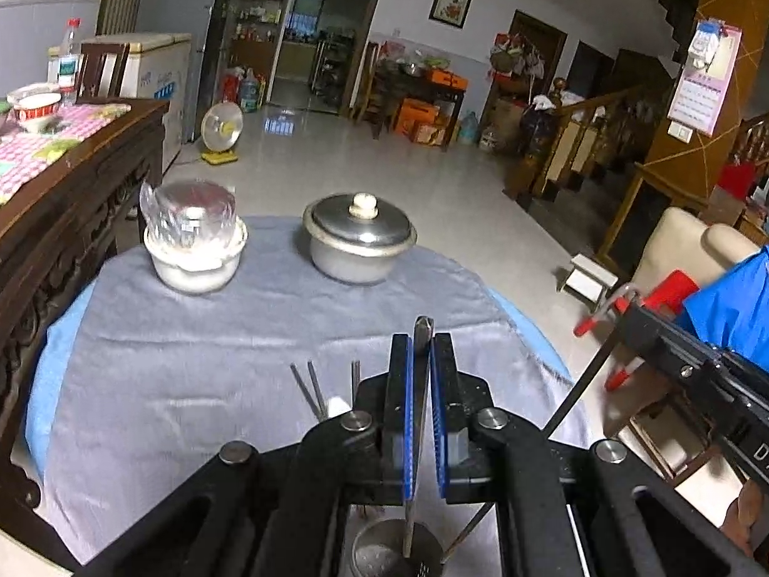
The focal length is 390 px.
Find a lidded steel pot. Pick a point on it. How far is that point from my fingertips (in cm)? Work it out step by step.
Where the fingertips would meet: at (412, 346), depth ~ 13.1 cm
Lidded steel pot: at (358, 235), depth ~ 66.7 cm
Forward = object depth - fingertip depth = 66.7 - 13.1 = 53.6 cm
Right of the fingertips ~ -9.6 cm
Down from the fingertips ~ -5.3 cm
Total distance = sqrt(forward**2 + right**2 + down**2) = sqrt(53.6**2 + (-9.6)**2 + (-5.3)**2) = 54.7 cm
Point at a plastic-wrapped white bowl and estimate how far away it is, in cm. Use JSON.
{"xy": [196, 235], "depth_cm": 51.3}
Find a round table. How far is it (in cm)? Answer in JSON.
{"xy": [165, 348], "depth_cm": 44.4}
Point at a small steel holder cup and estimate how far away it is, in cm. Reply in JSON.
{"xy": [394, 567], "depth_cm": 25.6}
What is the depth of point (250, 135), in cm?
309.3
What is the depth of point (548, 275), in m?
2.337
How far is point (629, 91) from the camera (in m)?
3.071
